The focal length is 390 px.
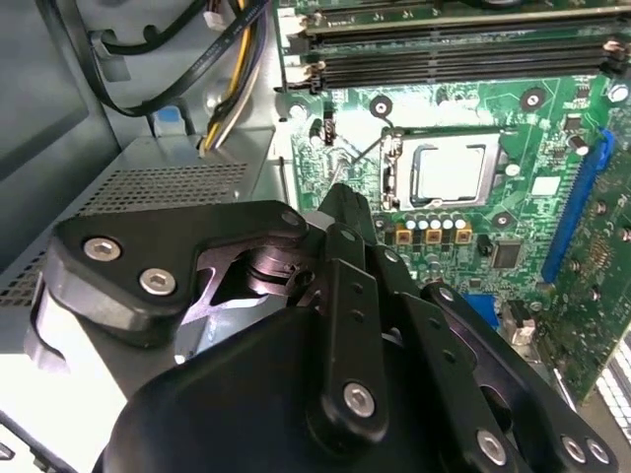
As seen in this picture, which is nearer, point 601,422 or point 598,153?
point 598,153

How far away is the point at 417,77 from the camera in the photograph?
18.7cm

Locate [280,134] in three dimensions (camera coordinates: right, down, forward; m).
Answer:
(-0.020, -0.058, 0.228)

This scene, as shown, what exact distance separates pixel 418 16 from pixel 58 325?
0.16 m

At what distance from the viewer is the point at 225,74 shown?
0.21m

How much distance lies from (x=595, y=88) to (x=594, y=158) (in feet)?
0.12

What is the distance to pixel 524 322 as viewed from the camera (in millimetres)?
269

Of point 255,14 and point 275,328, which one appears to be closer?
point 275,328

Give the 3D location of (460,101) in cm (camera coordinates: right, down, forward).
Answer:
(7.5, -6.8, 19.9)

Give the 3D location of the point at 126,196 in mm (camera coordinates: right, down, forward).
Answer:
(-88, -18, 182)

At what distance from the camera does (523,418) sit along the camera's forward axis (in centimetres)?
8.9

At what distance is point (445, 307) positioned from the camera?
112 mm

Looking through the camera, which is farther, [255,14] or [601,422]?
[601,422]

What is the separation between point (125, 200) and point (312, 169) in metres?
0.10

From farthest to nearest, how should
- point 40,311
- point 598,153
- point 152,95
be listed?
point 152,95, point 598,153, point 40,311

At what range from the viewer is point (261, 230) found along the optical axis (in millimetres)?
102

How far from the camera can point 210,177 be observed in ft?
0.62

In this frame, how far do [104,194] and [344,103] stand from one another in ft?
0.42

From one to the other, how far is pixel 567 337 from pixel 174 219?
25.2 cm

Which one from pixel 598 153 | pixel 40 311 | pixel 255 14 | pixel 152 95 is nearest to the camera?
pixel 40 311

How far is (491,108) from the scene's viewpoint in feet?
0.66

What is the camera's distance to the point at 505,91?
0.637ft

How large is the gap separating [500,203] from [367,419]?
0.21 meters
